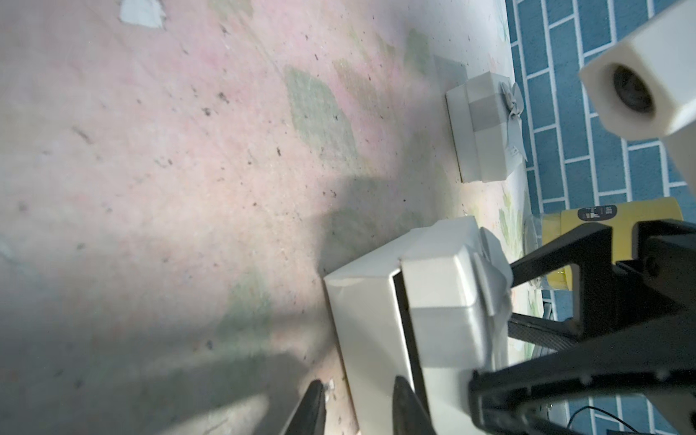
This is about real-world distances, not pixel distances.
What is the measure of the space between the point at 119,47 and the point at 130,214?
0.123 feet

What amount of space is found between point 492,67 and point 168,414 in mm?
420

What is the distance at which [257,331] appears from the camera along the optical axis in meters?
0.09

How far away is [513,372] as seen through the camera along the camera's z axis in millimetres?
84

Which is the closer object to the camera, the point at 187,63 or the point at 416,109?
the point at 187,63

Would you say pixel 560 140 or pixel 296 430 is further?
pixel 560 140

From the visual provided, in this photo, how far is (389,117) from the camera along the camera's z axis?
0.514 feet

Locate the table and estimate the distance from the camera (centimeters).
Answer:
(139,171), 7.1 centimeters

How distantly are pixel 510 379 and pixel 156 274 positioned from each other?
0.337ft

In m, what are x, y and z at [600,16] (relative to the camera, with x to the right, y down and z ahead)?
(0.392, -0.291, 0.427)

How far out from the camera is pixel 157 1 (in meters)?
0.08

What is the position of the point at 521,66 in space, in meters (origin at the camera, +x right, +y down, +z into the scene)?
(0.315, -0.254, 0.501)

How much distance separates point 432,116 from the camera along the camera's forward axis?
200mm

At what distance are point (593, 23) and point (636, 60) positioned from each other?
52.8cm

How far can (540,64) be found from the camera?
0.48 meters

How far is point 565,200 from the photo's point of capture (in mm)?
491

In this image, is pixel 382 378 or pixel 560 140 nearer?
pixel 382 378

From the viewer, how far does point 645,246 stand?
0.13 meters
